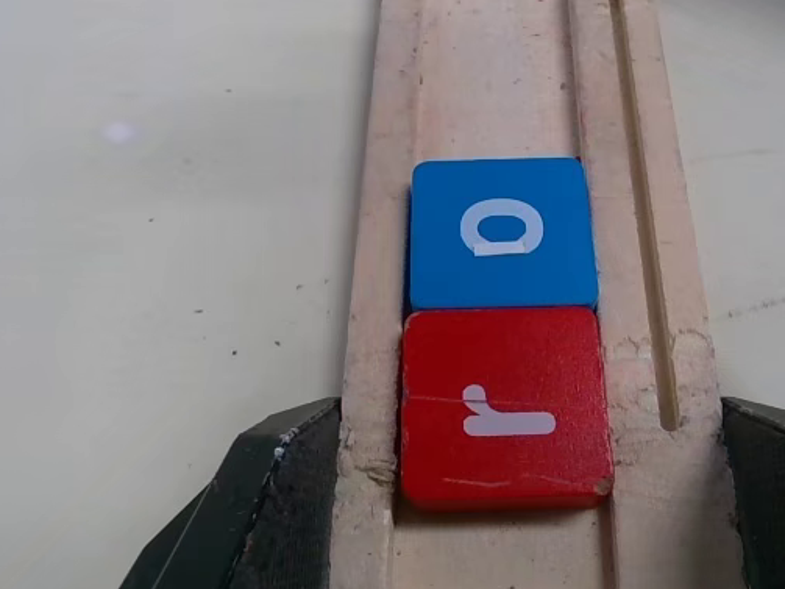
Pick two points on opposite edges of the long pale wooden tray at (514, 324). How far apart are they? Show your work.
Actual span ~ 5.8 cm
Opposite edges: (350, 324), (706, 324)
Apparent span = 706 - 350 = 356 px
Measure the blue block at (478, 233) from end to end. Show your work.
Actual span ~ 3.0 cm
Opposite edges: (411, 235), (590, 231)
Apparent span = sqrt((590 - 411)**2 + (235 - 231)**2) = 179 px
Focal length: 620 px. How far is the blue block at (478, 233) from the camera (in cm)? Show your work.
Depth = focal length * actual span / apparent span = 620 * 3.0 / 179 = 10.4 cm
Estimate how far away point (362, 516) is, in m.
0.090
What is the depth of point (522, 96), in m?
0.124
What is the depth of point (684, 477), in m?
0.090
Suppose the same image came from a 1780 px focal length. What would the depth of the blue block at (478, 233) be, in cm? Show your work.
Depth = focal length * actual span / apparent span = 1780 * 3.0 / 179 = 29.8 cm
